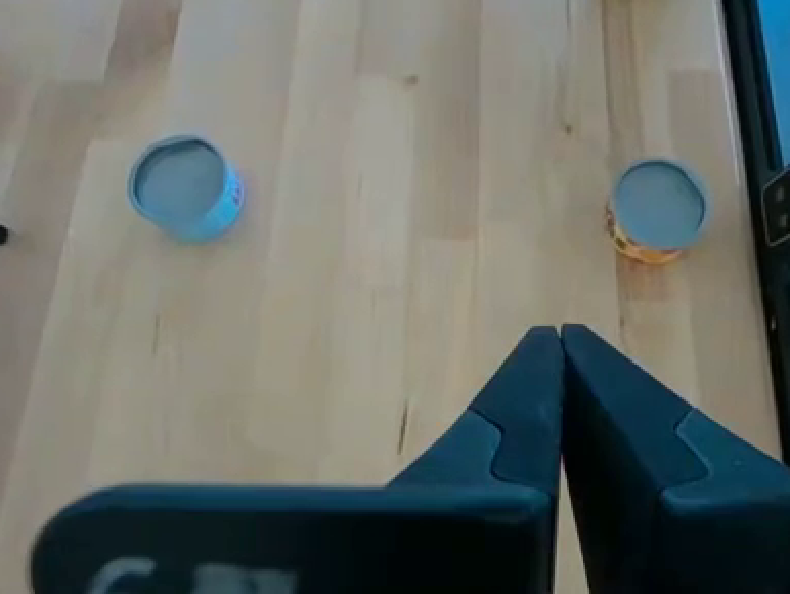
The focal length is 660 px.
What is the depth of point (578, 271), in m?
0.449
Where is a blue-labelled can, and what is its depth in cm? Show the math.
Location: (187, 189)
Edges: (146, 150), (226, 229)
Size in pixels = sqrt((226 - 146)^2 + (229 - 150)^2) = 112 px
Physical size: about 7.4 cm
Distance = focal length * physical size / size in pixels = 660 * 7.4 / 112 = 43.6 cm
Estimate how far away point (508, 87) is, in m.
0.498
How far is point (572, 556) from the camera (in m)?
0.388
